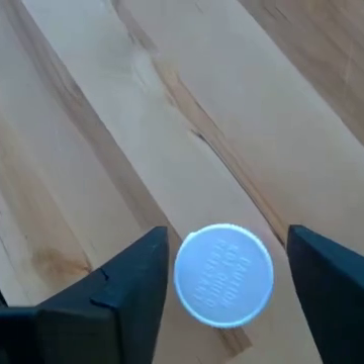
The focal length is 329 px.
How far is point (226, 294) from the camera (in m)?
0.086
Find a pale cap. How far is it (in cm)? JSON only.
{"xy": [223, 275], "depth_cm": 8.7}
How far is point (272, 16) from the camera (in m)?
0.153
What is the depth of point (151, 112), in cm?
16.1
